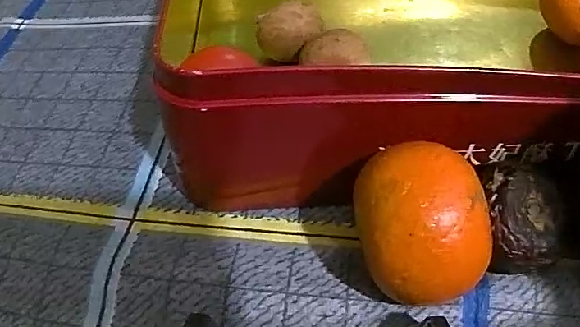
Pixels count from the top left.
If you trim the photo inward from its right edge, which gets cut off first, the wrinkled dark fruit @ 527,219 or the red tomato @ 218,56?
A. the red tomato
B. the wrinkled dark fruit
B. the wrinkled dark fruit
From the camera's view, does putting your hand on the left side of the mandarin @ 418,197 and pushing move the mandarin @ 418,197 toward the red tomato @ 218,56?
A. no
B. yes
A. no
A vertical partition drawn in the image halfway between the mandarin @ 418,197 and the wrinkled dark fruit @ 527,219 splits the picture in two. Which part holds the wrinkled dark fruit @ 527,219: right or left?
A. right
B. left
A. right
